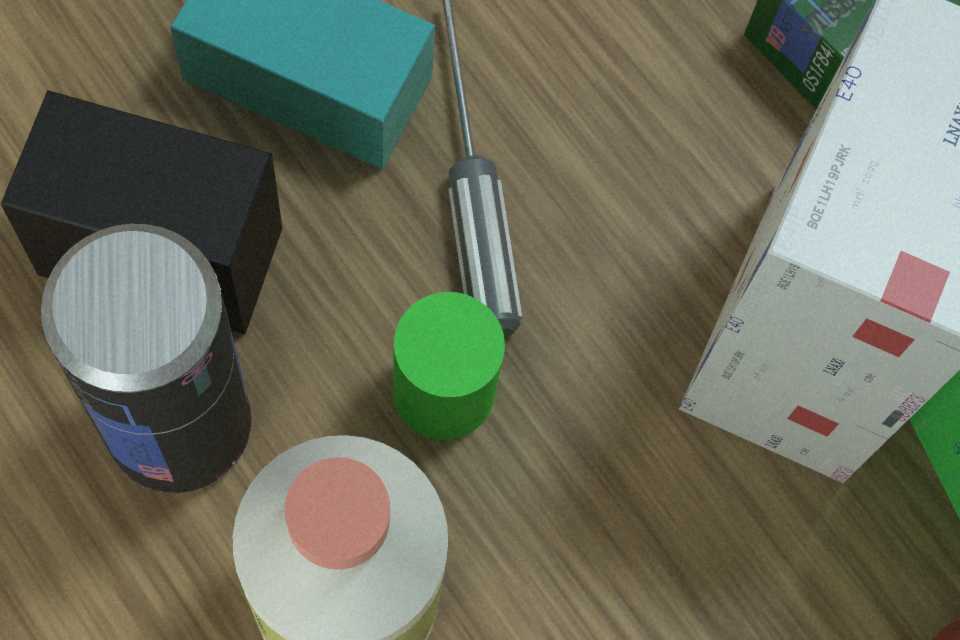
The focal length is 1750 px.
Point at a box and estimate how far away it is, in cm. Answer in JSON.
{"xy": [149, 183], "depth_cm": 59.8}
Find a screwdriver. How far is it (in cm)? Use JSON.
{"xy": [480, 216], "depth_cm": 65.5}
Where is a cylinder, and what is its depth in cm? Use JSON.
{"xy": [446, 364], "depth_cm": 59.8}
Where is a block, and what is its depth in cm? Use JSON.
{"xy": [312, 65], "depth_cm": 64.5}
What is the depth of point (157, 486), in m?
0.622
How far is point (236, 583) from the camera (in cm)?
62.4
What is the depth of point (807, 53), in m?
0.676
